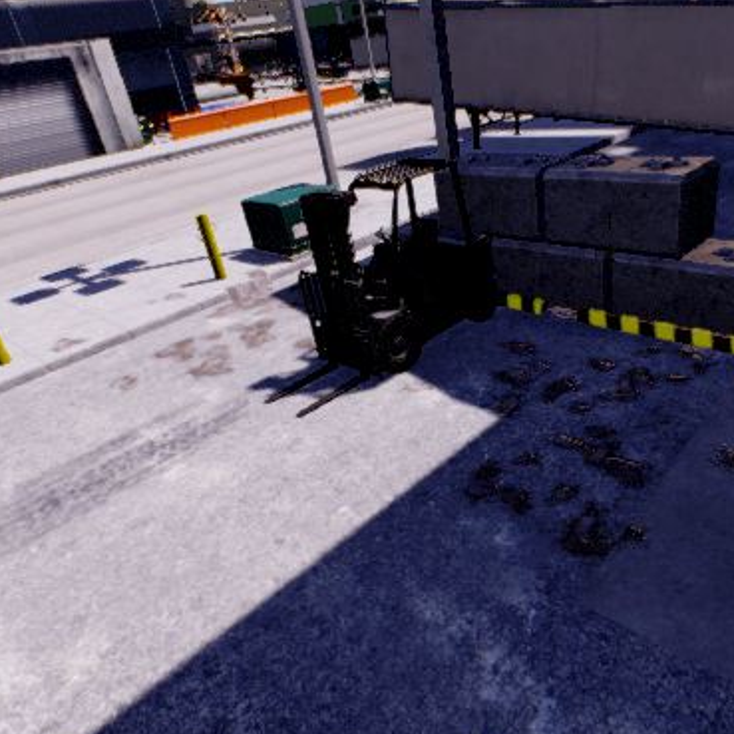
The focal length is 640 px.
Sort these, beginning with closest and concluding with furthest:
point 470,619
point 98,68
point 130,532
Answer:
1. point 470,619
2. point 130,532
3. point 98,68

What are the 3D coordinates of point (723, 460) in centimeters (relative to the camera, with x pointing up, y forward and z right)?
(-78, 492, 298)

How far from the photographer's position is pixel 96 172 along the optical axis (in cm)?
3004

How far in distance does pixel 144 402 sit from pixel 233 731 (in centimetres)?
531

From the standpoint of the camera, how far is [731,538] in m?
4.31

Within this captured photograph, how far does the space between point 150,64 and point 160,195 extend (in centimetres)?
2423

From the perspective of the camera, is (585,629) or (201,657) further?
(201,657)

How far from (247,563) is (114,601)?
107cm

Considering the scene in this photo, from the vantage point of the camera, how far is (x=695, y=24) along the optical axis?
46.3 ft

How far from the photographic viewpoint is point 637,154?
61.8 feet

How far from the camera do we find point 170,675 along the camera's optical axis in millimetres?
4598

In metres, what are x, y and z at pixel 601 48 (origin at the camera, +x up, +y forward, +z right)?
(8.05, 15.99, 6.03)

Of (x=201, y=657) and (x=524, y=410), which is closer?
(x=201, y=657)

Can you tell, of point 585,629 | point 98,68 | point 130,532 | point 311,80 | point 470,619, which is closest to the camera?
point 585,629

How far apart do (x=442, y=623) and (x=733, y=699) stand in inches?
75.8

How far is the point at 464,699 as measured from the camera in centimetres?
387

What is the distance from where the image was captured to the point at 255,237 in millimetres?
13403

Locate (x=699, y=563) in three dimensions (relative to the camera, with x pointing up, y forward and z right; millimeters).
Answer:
(-1427, 4235, 2407)

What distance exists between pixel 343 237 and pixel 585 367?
3.18 m

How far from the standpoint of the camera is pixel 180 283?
498 inches

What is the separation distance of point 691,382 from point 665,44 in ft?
39.1

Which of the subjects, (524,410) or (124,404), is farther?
(124,404)

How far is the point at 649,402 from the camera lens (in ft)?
20.8
